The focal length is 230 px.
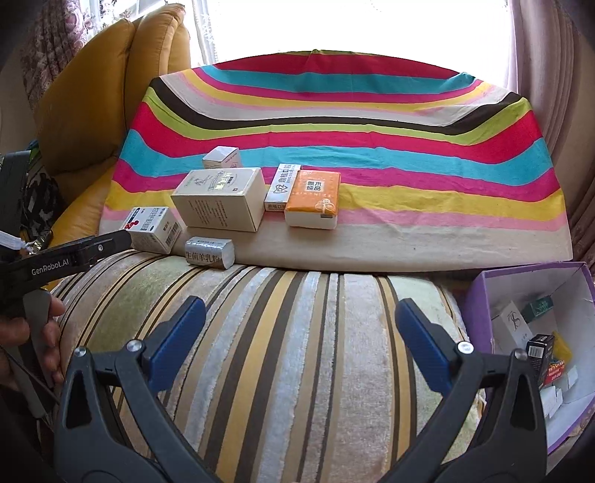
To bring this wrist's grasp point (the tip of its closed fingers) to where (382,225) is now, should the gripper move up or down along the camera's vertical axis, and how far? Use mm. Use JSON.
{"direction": "up", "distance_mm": 42}

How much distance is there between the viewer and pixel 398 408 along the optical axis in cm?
8.6

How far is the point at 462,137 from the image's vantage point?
38.3cm

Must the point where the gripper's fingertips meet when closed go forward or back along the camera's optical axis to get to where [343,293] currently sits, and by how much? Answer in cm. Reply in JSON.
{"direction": "forward", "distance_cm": 4.3}

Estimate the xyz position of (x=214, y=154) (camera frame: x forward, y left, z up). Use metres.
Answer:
(0.292, 0.122, 0.108)

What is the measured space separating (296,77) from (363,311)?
0.646 metres

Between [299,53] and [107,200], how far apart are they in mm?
617

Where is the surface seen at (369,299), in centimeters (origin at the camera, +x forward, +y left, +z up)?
(16.2, -5.1, -5.2)

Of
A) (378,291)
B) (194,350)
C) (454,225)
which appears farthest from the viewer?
(454,225)

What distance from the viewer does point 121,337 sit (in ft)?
0.391

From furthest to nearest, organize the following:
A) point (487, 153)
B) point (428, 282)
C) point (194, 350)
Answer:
point (487, 153), point (428, 282), point (194, 350)

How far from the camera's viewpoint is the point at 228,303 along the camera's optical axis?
15.8 centimetres

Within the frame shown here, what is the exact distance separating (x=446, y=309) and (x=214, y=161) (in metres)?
0.314

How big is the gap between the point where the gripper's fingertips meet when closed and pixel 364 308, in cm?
5.3

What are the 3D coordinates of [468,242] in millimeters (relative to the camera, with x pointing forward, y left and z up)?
(211, -191, -13)

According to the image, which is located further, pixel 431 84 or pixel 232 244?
pixel 431 84

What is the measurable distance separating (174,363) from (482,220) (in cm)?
33.4

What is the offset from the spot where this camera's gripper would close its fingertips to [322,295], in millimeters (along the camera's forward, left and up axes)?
(40, -15, -13)

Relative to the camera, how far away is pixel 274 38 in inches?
20.98

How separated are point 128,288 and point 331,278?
190mm

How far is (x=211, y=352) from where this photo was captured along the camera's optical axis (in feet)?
0.387

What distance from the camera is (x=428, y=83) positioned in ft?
1.615

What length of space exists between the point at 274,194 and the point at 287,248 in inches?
2.79

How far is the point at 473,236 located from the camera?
215 millimetres

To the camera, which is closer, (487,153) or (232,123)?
(487,153)

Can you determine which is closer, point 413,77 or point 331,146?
point 331,146

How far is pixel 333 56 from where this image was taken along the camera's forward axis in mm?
513
